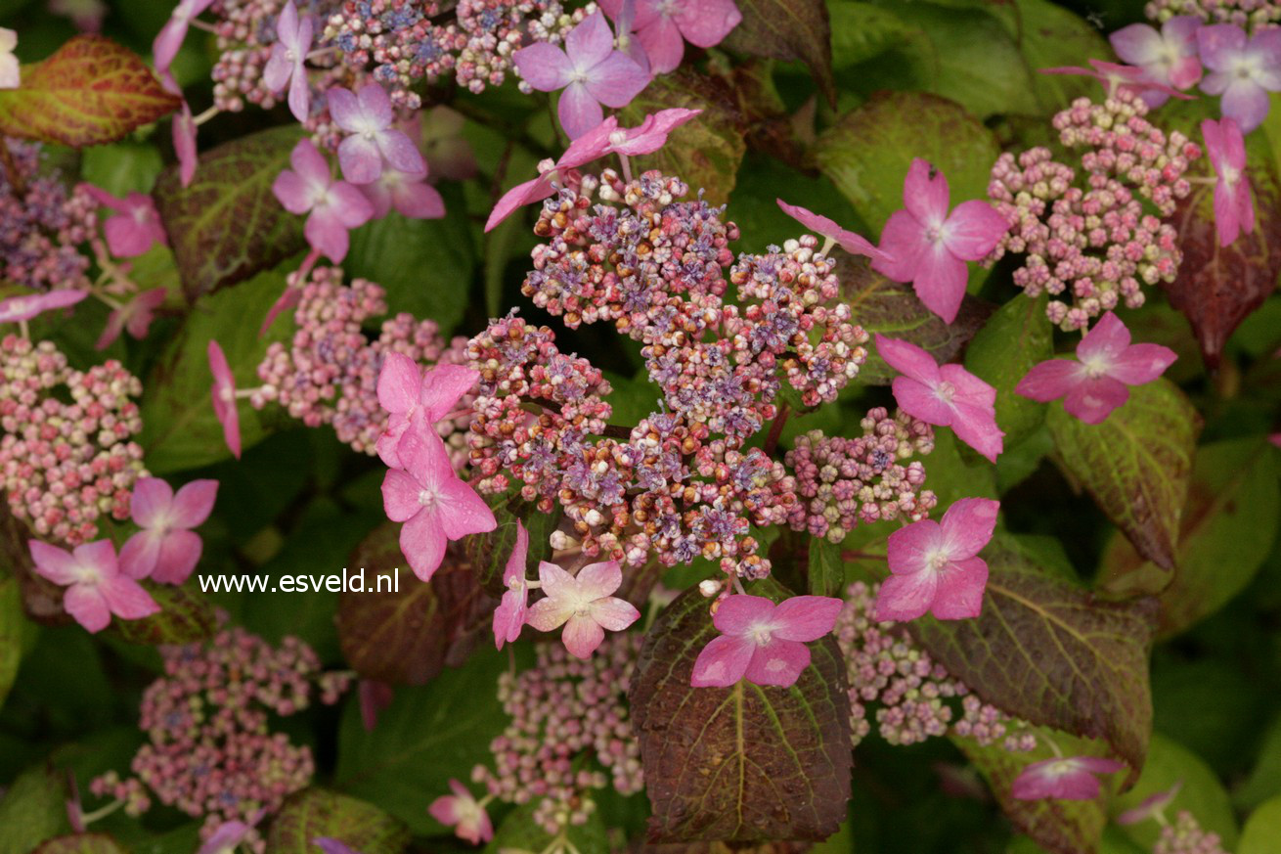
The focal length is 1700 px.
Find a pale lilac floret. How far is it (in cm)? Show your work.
Location: (937, 240)
Endpoints: (935, 313), (937, 169)
Apparent span = √((937 - 935)² + (313 - 169)²) = 144 px
Real span ≈ 2.9 cm
Distance = focal length · real span / apparent span = 1700 · 2.9 / 144 = 34.2 cm
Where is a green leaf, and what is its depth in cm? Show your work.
Location: (738, 740)
Endpoints: (643, 648), (835, 830)
Apparent span = √((835 - 643)² + (830 - 648)²) = 265 px
Real span ≈ 5.1 cm
Distance = focal length · real span / apparent span = 1700 · 5.1 / 265 = 32.7 cm
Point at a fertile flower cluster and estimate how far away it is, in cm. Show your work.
Location: (223, 730)
Endpoints: (133, 815), (310, 648)
Apparent span = √((310 - 133)² + (815 - 648)²) = 243 px
Real span ≈ 6.3 cm
Distance = focal length · real span / apparent span = 1700 · 6.3 / 243 = 44.1 cm
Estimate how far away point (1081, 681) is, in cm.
36.4
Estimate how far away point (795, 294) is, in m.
0.32
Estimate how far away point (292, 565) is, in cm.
45.6
